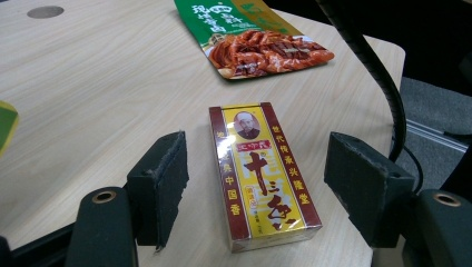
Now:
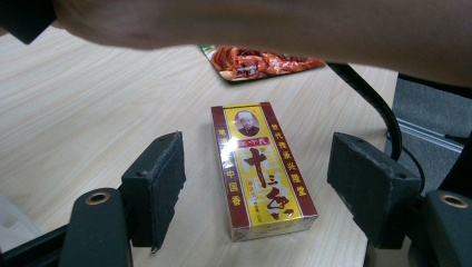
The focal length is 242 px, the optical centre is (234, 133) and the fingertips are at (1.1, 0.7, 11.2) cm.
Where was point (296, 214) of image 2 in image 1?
[299, 224]
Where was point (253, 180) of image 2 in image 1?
[253, 187]
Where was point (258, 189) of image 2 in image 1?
[259, 197]
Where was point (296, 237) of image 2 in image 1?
[298, 247]
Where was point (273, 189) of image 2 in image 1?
[274, 197]
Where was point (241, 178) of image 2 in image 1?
[240, 185]
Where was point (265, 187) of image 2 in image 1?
[266, 195]
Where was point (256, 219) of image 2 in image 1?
[256, 230]
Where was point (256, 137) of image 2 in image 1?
[256, 140]
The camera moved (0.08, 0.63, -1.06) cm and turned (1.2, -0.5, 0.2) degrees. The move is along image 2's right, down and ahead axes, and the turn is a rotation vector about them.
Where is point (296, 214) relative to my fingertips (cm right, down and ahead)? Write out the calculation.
In image 1: (299, 224)
Lens distortion: small
With the camera's turn undone = (299, 224) rotated by (-1.2, 0.5, -0.2) degrees = (302, 230)
Disparity in y = 230 - 214 = 16 px
Pixels from centre = 230 - 133 = 97 px
Depth = (focal length * move down - pixels from centre * move ahead) / disparity = (242 * 0.63 - 97 * (-1.06)) / 16 = (152.46 - (-102.82)) / 16 = 255.28 / 16 = 16.0 cm
Right of the camera = (x - centre x) * depth / focal length = (296 - 234) * 16.0 / 242 = 4.1 cm
Down from the camera = (y - centre y) * depth / focal length = (214 - 133) * 16.0 / 242 = 5.4 cm
From the fingertips = (right, down, depth) - fingertips = (4.1, 5.4, 16.0) - (1.1, 0.7, 11.2) = (3.0, 4.7, 4.8) cm
If I closed now, would that point be between the fingertips? no
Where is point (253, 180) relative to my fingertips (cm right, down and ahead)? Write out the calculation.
In image 1: (253, 187)
Lens distortion: small
With the camera's turn undone = (253, 187) rotated by (-1.2, 0.5, -0.2) degrees = (255, 192)
Disparity in y = 192 - 180 = 12 px
Pixels from centre = 192 - 133 = 59 px
Depth = (focal length * move down - pixels from centre * move ahead) / disparity = (242 * 0.63 - 59 * (-1.06)) / 12 = (152.46 - (-62.54)) / 12 = 215 / 12 = 17.9 cm
Right of the camera = (x - centre x) * depth / focal length = (253 - 234) * 17.9 / 242 = 1.4 cm
Down from the camera = (y - centre y) * depth / focal length = (180 - 133) * 17.9 / 242 = 3.5 cm
From the fingertips = (right, down, depth) - fingertips = (1.4, 3.5, 17.9) - (1.1, 0.7, 11.2) = (0.3, 2.8, 6.7) cm
If I closed now, would that point be between the fingertips? no
